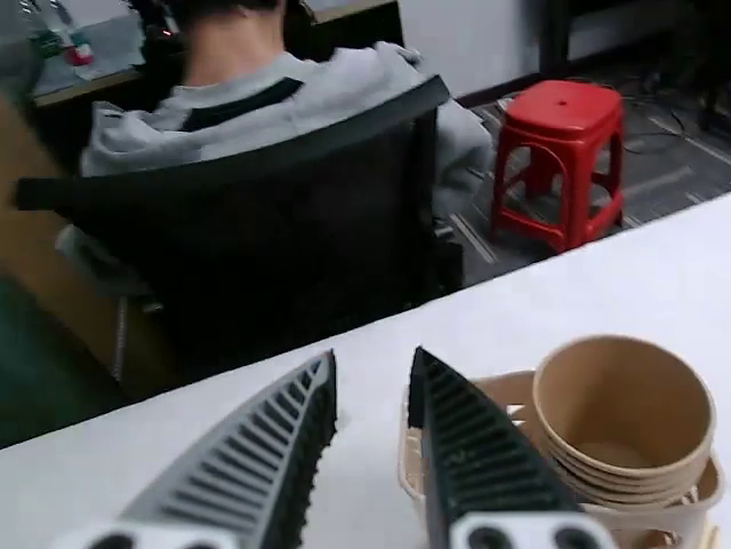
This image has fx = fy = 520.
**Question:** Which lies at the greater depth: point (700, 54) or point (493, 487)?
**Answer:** point (700, 54)

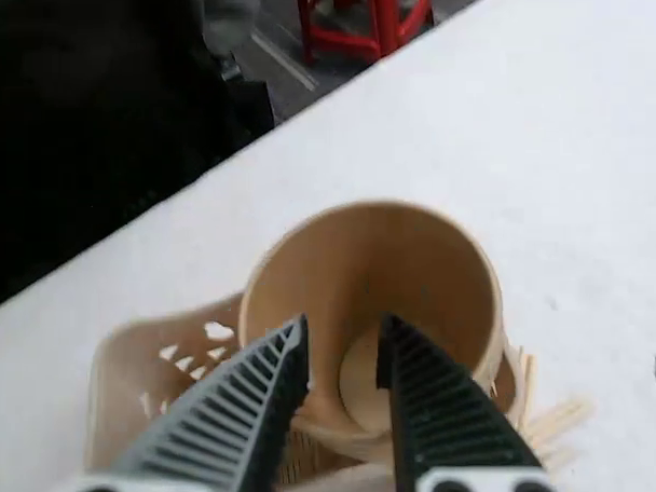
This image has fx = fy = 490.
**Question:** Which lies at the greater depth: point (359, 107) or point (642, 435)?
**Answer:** point (359, 107)

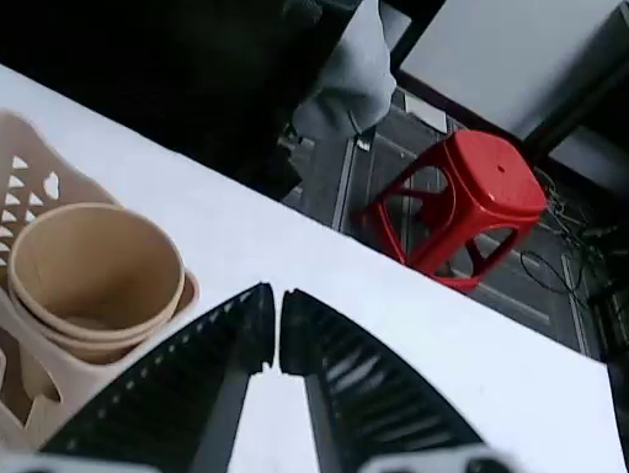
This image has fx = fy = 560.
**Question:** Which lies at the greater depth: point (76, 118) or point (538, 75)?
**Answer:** point (538, 75)

